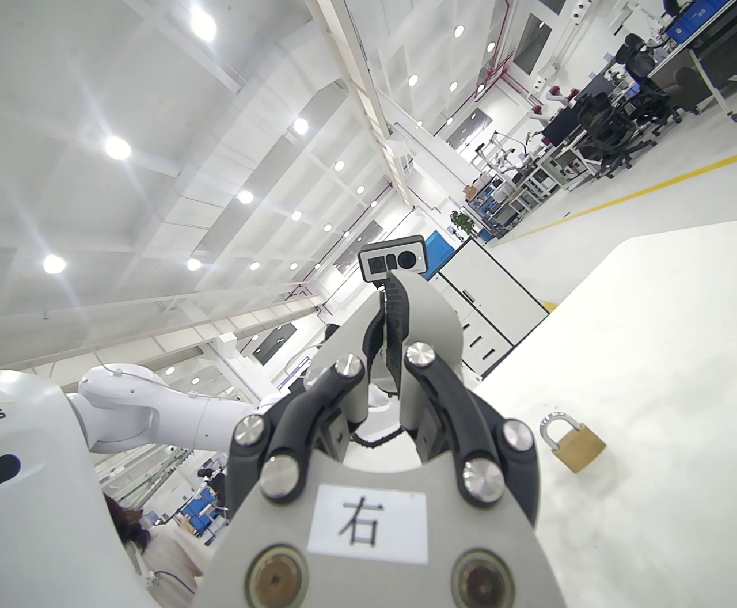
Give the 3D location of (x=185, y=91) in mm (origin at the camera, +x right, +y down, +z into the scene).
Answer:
(-2129, -2232, 2832)

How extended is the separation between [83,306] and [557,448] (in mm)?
5486

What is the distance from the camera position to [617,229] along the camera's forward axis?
2420 millimetres

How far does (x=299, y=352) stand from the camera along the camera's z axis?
7443 millimetres

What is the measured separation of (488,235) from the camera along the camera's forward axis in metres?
6.405

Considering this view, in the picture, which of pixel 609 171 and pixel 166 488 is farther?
pixel 166 488

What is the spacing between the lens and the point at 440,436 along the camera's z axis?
82mm

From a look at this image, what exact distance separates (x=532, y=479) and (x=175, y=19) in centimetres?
376.6

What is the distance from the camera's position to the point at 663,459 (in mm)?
208

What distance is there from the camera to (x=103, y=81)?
2.177 m

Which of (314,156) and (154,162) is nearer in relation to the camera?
(154,162)

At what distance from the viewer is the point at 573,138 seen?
4.257 meters

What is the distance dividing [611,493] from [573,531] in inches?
1.89

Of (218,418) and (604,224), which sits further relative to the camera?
(604,224)

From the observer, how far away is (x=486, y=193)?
5.964 m

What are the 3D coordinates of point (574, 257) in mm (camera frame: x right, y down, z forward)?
(1965, -345, 2713)

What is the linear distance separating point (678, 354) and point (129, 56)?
3924mm
